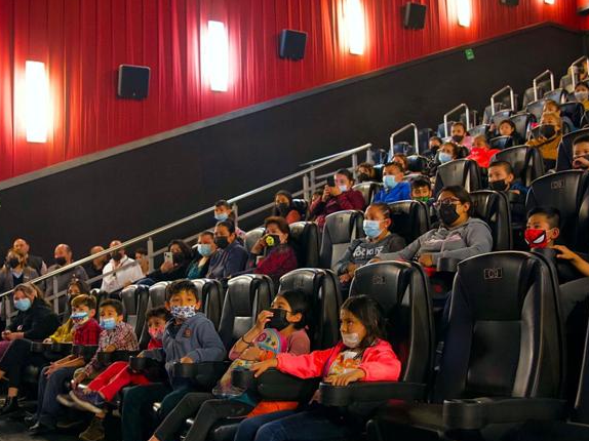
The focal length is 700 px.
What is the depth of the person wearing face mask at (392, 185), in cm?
523.0
